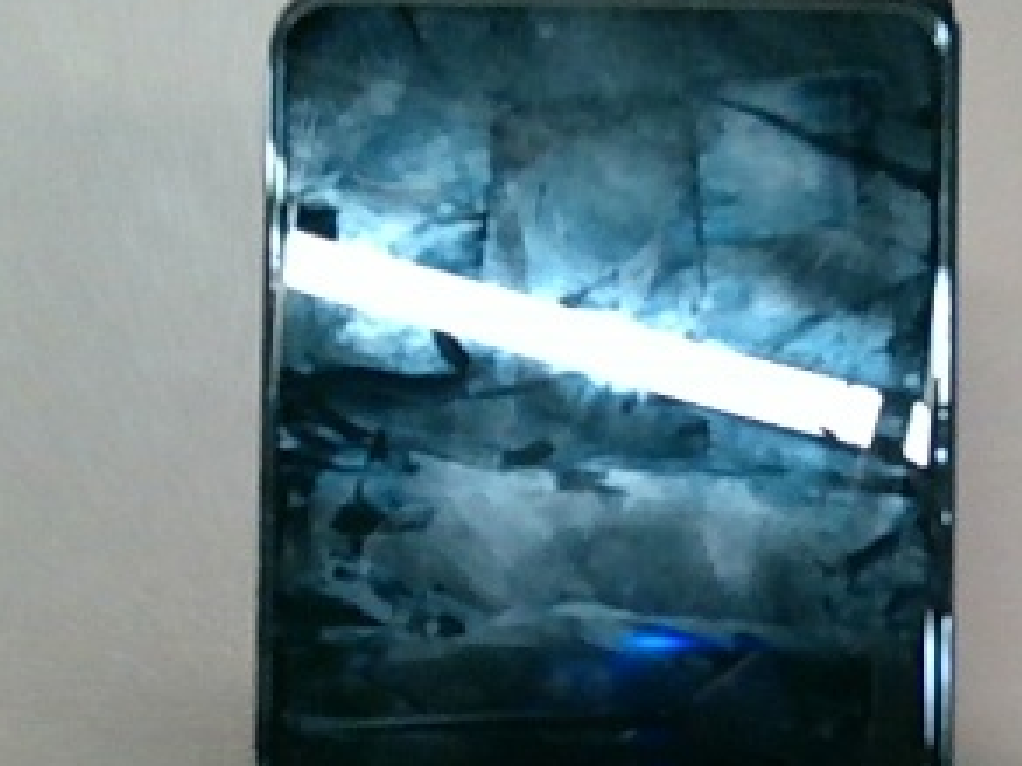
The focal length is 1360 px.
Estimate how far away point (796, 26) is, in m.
0.137
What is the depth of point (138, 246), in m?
0.207
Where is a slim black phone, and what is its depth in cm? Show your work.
Pixel: (610, 428)
Edges: (259, 685), (948, 695)
Size in pixels = √((948 − 259)² + (695 − 685)²) = 689 px
Real size ≈ 7.1 cm
Depth = focal length × real size / size in pixels = 1360 × 7.1 / 689 = 14.0 cm
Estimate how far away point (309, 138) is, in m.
0.137
